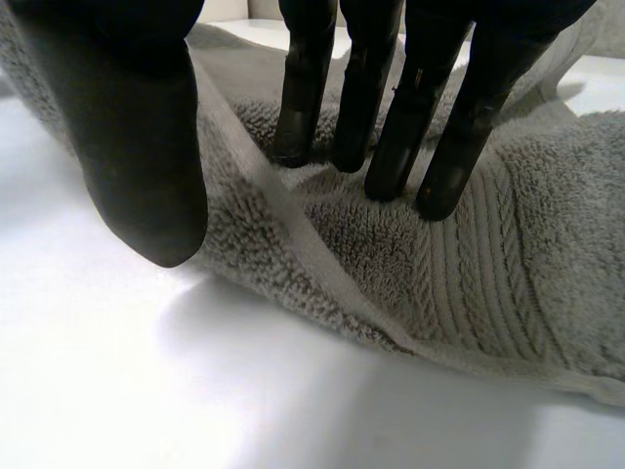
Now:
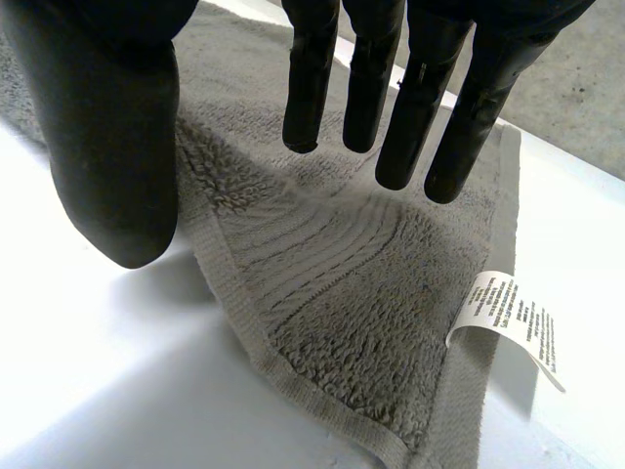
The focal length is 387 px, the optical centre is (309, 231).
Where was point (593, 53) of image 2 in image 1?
out of view
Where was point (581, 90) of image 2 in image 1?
out of view
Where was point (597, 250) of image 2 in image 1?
out of view
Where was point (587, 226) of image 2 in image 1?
out of view
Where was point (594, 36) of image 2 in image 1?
out of view
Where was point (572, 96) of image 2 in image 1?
out of view
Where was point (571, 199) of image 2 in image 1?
out of view
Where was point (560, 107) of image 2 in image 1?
out of view
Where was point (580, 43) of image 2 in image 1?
out of view
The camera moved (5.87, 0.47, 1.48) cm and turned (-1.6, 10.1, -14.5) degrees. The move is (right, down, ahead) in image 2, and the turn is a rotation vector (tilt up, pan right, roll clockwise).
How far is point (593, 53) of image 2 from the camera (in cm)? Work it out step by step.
In image 1: out of view, so can't triangulate
Estimated depth ≈ 50.4 cm
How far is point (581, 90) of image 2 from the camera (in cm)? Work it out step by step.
In image 1: out of view, so can't triangulate
Estimated depth ≈ 52.3 cm
